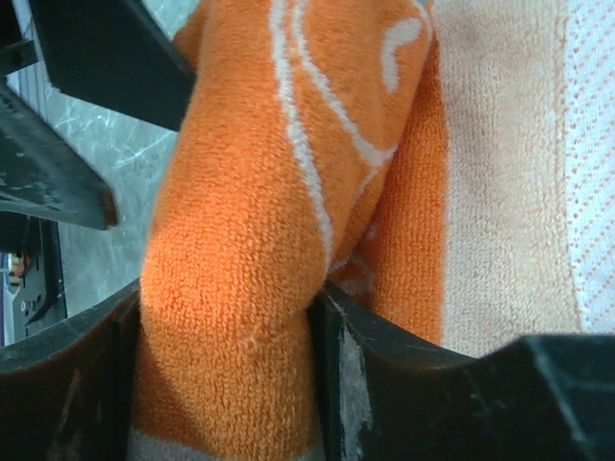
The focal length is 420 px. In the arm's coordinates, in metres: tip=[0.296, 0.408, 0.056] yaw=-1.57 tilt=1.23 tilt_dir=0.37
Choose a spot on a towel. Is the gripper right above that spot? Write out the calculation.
Towel: pixel (408, 162)
Going straight down, the gripper lands at: (308, 286)
Gap right in the image ≈ 0.050 m
Gap up in the image ≈ 0.041 m
Image right, in the arm's axes = (cos(yaw), sin(yaw)) = (cos(-1.57), sin(-1.57)) = (0.001, -1.000)
Image up, in the arm's axes = (-sin(yaw), cos(yaw)) = (1.000, 0.001)
Move = gap right * image right + gap up * image up = 0.050 * (0.001, -1.000) + 0.041 * (1.000, 0.001) = (0.041, -0.050) m
Target = tip + move = (0.296, 0.408) + (0.041, -0.050) = (0.337, 0.358) m
Distance to move = sqrt(0.041^2 + (-0.050)^2) = 0.065 m
Lined up (within 0.02 m)? 0.065 >= 0.02, so no
